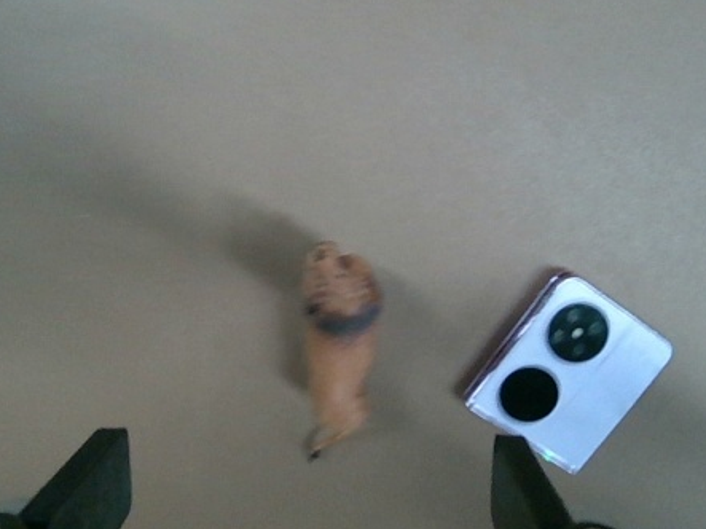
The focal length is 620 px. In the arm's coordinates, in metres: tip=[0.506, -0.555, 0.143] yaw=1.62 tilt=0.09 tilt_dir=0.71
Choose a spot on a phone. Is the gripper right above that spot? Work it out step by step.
Phone: at (577, 360)
Where the gripper would land: (313, 352)
Gap right in the image ≈ 0.129 m
Gap up in the image ≈ -0.022 m
Image right, in the arm's axes = (cos(yaw), sin(yaw)) = (cos(1.62), sin(1.62)) = (-0.049, 0.999)
Image up, in the arm's axes = (-sin(yaw), cos(yaw)) = (-0.999, -0.049)
Move = gap right × image right + gap up × image up = 0.129 × (-0.049, 0.999) + (-0.022) × (-0.999, -0.049) = (0.016, 0.130) m
Goal = tip + move = (0.506, -0.555) + (0.016, 0.130) = (0.522, -0.425) m
Length of the move = √(0.016² + 0.130²) = 0.131 m
Lined up (within 0.02 m)? 0.131 ≥ 0.02, so no
